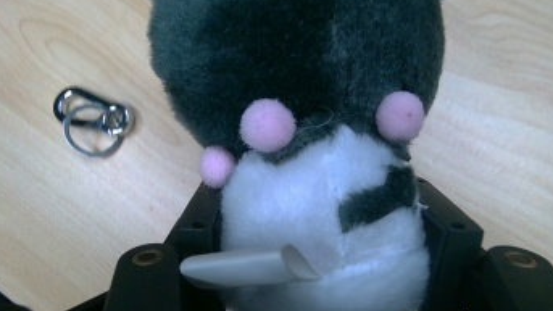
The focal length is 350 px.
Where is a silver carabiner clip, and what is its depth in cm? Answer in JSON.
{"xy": [76, 100], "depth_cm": 20.5}
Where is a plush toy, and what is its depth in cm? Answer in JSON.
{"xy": [299, 71], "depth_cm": 7.2}
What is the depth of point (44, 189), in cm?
20.6
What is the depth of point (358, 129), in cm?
7.6
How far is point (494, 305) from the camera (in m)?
0.06
